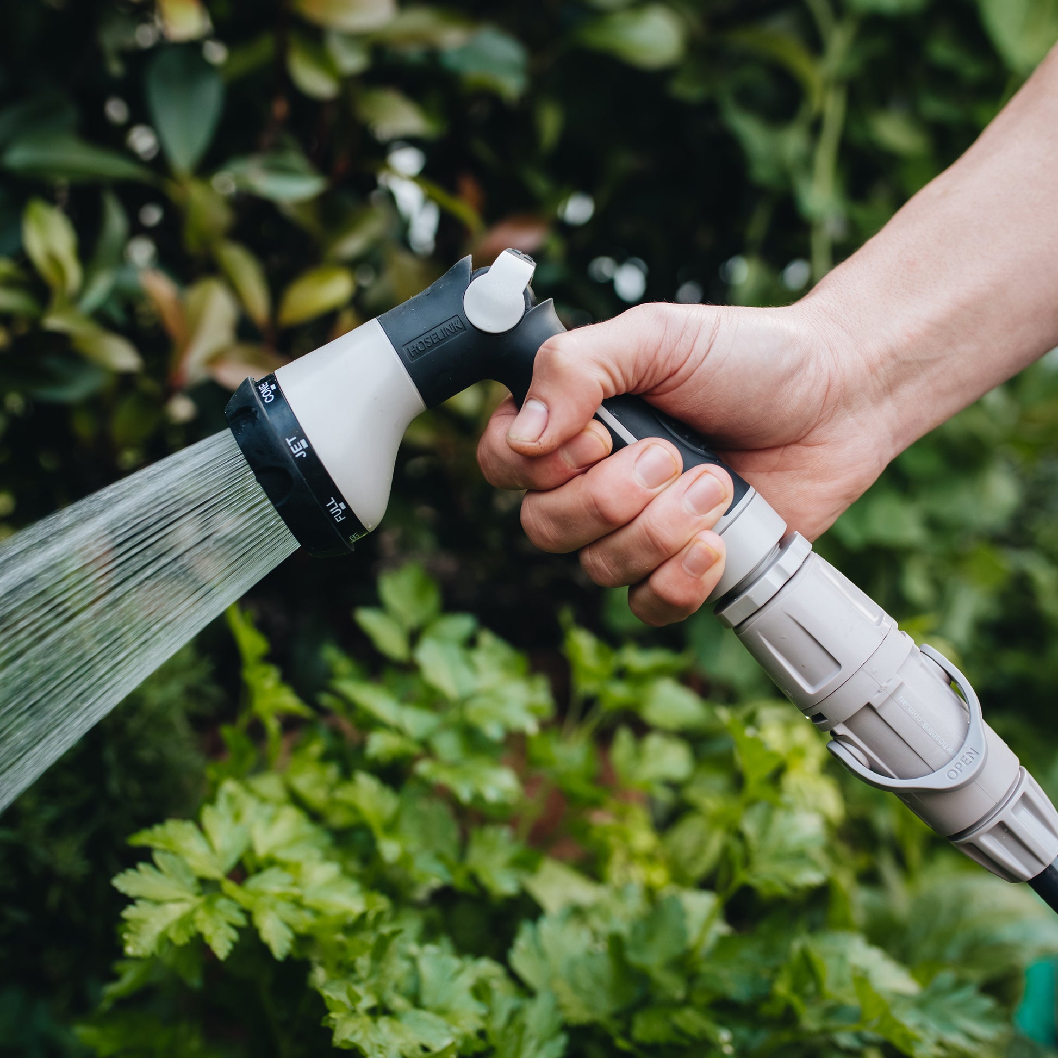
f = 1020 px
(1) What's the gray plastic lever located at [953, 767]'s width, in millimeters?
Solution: 40 mm
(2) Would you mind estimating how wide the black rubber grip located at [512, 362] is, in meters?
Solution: 0.028 m
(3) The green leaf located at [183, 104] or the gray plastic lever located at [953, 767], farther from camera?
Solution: the green leaf
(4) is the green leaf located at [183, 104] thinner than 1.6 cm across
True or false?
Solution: false
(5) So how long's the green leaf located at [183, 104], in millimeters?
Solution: 53 mm
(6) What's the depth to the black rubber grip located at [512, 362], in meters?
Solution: 0.325 m
